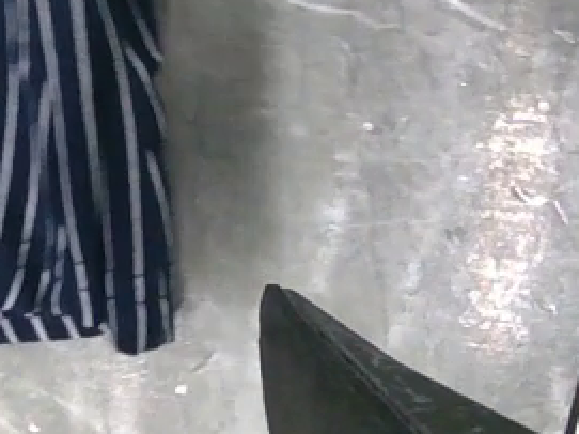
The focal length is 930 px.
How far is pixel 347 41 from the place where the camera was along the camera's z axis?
18.5 cm

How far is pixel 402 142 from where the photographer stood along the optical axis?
191 millimetres

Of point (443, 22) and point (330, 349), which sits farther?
point (443, 22)

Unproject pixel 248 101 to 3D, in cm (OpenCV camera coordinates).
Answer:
(-0.9, -2.3, 18.7)

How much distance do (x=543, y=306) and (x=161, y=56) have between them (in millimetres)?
93

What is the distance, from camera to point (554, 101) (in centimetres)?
19.0

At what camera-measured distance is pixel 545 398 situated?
20.8 centimetres

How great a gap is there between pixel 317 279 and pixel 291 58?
46mm

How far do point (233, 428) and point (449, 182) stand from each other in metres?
0.070

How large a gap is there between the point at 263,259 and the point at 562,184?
0.196 feet

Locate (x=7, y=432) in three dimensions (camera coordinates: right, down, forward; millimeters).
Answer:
(-65, 50, 207)

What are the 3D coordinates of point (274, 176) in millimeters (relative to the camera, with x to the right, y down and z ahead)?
(-4, -8, 192)

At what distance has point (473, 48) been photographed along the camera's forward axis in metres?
0.186

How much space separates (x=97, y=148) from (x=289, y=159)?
0.128ft

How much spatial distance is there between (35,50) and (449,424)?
0.388 feet

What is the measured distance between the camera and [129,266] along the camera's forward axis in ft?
0.623

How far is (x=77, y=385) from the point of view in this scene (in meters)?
0.204

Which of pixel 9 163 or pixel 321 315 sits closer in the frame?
pixel 321 315

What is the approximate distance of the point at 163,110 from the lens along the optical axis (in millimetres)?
187

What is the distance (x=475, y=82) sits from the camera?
0.188 metres
